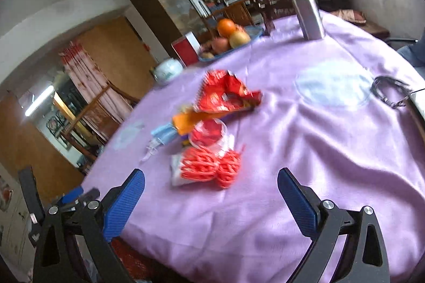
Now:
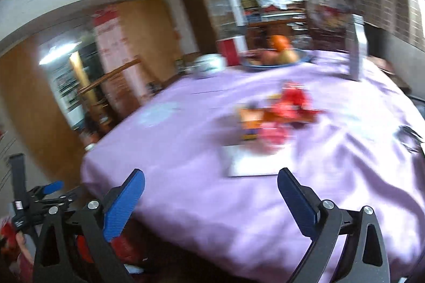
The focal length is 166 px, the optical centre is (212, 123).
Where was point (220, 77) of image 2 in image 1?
[179, 81]
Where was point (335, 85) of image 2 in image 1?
[291, 52]
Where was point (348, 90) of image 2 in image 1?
[308, 53]
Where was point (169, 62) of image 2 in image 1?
[146, 77]
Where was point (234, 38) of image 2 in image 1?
[187, 37]
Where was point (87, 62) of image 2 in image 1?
[70, 100]
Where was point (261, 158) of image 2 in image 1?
hidden
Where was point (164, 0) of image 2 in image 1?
[126, 17]
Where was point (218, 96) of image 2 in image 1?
[174, 102]
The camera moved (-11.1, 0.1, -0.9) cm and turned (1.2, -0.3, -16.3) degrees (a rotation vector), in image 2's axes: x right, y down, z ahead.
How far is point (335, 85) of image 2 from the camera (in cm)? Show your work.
Match in image 1: (291, 52)
Lens distortion: too large to triangulate
Depth by eye ~ 37.7 cm
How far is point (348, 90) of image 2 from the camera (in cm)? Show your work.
Match in image 1: (308, 53)
Lens distortion: too large to triangulate
Depth by eye ~ 33.7 cm
